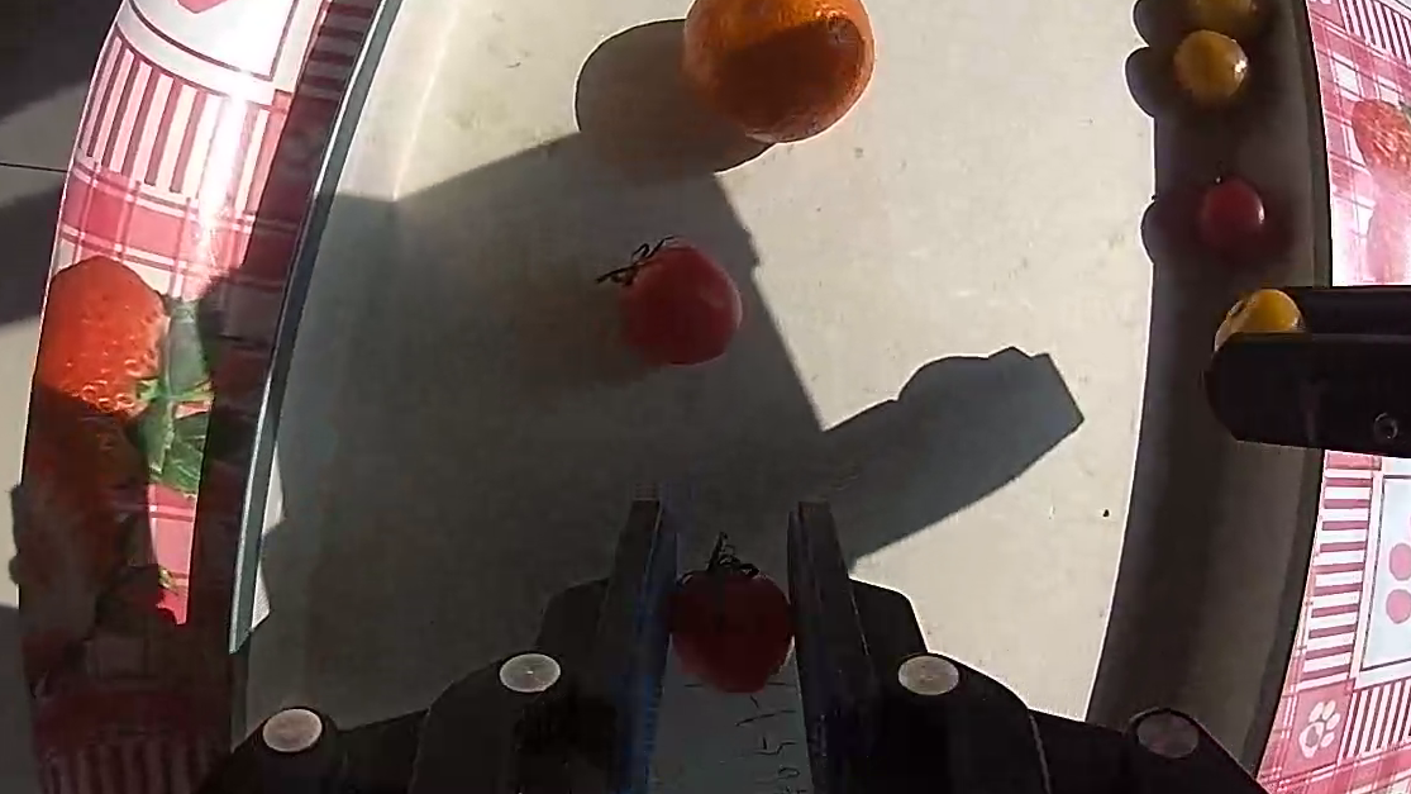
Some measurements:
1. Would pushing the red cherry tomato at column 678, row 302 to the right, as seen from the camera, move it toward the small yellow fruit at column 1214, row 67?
yes
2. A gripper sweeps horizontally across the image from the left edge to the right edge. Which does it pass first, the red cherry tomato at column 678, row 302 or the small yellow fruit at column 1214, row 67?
the red cherry tomato
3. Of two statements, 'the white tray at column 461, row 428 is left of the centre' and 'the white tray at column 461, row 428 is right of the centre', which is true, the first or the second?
the first
